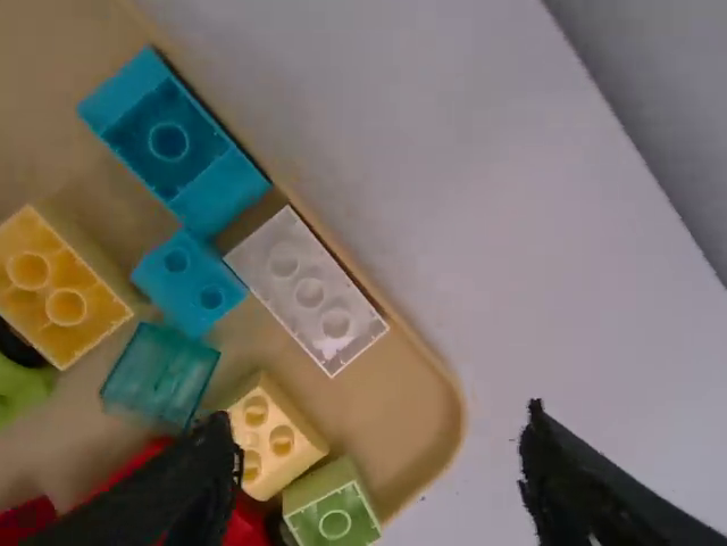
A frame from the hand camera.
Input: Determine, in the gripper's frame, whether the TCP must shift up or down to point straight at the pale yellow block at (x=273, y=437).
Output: down
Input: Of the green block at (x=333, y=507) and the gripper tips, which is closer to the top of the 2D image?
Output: the gripper tips
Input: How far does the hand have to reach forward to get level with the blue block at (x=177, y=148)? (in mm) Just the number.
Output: 87
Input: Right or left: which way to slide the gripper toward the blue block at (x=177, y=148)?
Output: left
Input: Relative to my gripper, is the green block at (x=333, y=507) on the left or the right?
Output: left
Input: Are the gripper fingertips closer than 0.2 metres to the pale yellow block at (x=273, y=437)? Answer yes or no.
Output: yes
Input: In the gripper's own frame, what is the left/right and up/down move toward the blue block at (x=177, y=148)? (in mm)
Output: left: 68, up: 45
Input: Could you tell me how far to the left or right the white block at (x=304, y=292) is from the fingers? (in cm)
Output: left: 2.7
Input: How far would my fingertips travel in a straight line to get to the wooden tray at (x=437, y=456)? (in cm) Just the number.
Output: 12.6
